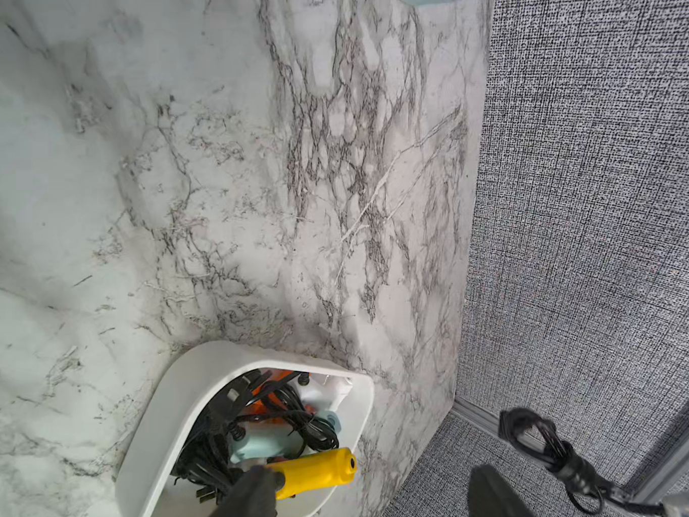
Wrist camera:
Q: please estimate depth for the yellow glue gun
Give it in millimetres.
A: 287mm
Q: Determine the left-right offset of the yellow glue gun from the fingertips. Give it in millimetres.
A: left by 33mm
